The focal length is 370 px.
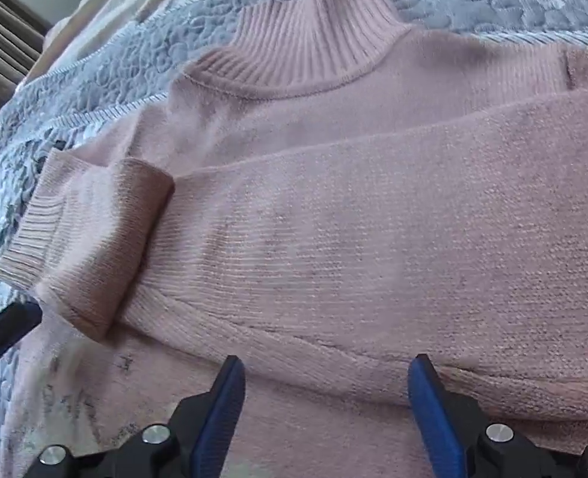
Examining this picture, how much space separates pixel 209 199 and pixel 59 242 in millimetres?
150

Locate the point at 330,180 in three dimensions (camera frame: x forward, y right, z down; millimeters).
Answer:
(184, 18, -29)

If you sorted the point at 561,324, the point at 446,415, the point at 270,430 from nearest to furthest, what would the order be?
1. the point at 446,415
2. the point at 561,324
3. the point at 270,430

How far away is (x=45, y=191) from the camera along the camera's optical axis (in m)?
0.31

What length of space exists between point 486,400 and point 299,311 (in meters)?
0.09

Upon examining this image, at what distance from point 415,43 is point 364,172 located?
9.0 cm

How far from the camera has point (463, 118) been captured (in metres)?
0.16

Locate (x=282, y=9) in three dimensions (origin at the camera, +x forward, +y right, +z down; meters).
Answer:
(0.299, -0.015, -0.216)

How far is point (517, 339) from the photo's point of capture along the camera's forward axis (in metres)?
0.11

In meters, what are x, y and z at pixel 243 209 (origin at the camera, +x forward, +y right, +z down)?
(0.206, -0.028, -0.017)

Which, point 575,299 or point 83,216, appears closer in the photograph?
point 575,299

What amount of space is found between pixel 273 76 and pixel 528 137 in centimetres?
17.8

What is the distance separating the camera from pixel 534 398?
0.319ft

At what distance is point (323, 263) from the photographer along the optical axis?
0.17 m

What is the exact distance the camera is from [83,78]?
0.40m

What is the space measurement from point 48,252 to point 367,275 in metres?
0.26

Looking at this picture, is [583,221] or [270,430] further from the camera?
[270,430]

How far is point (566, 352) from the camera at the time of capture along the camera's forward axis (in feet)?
0.32

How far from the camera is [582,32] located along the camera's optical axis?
0.15m

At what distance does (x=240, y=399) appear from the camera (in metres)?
0.11

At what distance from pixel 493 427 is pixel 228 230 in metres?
0.17

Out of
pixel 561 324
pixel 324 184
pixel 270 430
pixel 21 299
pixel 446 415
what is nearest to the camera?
pixel 446 415

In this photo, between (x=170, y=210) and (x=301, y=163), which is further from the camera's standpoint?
(x=170, y=210)
